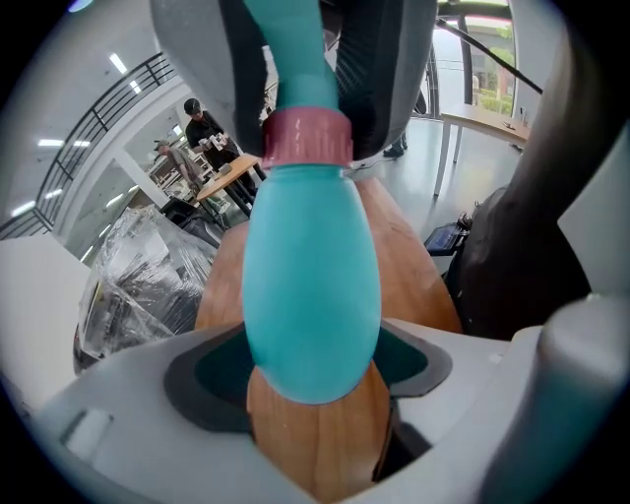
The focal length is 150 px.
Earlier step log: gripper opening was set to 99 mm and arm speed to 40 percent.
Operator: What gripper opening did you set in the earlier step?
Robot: The gripper opening was set to 99 mm.
Operator: How much further away from here is the spot at pixel (x=425, y=222) than the pink collar seen at (x=304, y=137)? In mm, please. A rough figure will do. Just the number.
Robot: 1005
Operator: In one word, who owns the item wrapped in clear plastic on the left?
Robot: Unknown
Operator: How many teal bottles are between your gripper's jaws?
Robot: There is one teal bottle between the jaws.
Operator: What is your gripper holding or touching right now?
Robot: The gripper is around a teal bottle with a pinkish-red collar.
